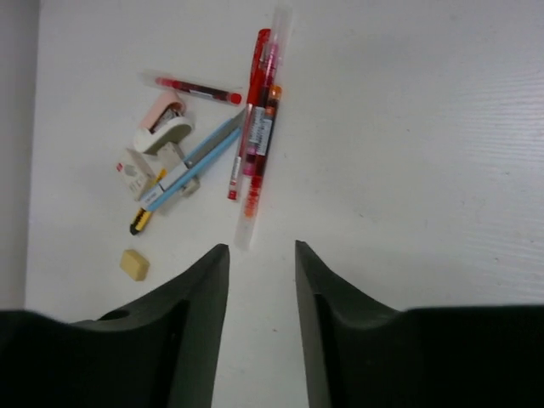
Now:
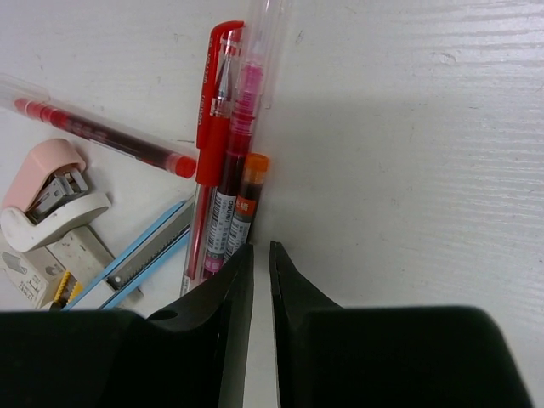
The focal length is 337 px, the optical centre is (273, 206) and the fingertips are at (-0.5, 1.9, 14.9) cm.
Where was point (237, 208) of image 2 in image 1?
[265, 113]
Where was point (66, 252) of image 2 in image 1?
[164, 153]
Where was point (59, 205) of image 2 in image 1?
[167, 121]
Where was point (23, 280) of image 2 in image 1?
[132, 181]
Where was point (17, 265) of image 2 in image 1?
[131, 171]
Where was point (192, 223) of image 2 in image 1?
[241, 126]
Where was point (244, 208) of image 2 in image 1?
[269, 112]
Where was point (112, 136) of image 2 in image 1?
[201, 87]
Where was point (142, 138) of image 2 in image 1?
[216, 87]
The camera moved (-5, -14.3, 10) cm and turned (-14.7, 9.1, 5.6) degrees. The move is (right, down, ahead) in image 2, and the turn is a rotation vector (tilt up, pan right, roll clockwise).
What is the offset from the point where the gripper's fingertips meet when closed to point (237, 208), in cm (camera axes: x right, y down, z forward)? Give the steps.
In image 1: (265, 113)
Lens distortion: small
With the camera's turn undone = (265, 113) rotated by (14.7, -9.1, -5.6) degrees = (191, 12)
Parallax in y = 12 - 208 = -196 px
Pixels from centre = 12 - 206 = -194 px
Depth = (focal length · move down - pixels from centre · move ahead) / parallax = (337 · (-14.3) - (-194) · 10) / (-196) = (-4819.1 - (-1940)) / (-196) = -2879.1 / (-196) = 14.7 cm
Right of the camera = (x - centre x) · depth / focal length = (237 - 273) · 14.7 / 337 = -1.6 cm
Down from the camera = (y - centre y) · depth / focal length = (208 - 206) · 14.7 / 337 = 0.1 cm
From the fingertips = (right, down, depth) - fingertips = (-1.6, 0.1, 14.7) - (-0.5, 1.9, 14.9) = (-1.1, -1.8, -0.2) cm
Would closing now pinch that exact spot? maybe
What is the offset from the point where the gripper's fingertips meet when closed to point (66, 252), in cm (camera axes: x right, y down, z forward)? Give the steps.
In image 1: (164, 153)
Lens distortion: small
With the camera's turn undone = (164, 153) rotated by (14.7, -9.1, -5.6) degrees = (79, 67)
Parallax in y = 67 - 252 = -185 px
Pixels from centre = 67 - 206 = -139 px
Depth = (focal length · move down - pixels from centre · move ahead) / parallax = (337 · (-14.3) - (-139) · 10) / (-185) = (-4819.1 - (-1390)) / (-185) = -3429.1 / (-185) = 18.5 cm
Right of the camera = (x - centre x) · depth / focal length = (66 - 273) · 18.5 / 337 = -11.4 cm
Down from the camera = (y - centre y) · depth / focal length = (252 - 206) · 18.5 / 337 = 2.5 cm
From the fingertips = (right, down, depth) - fingertips = (-11.4, 2.5, 18.5) - (-0.5, 1.9, 14.9) = (-10.9, 0.6, 3.6) cm
Would closing now pinch that exact spot? no
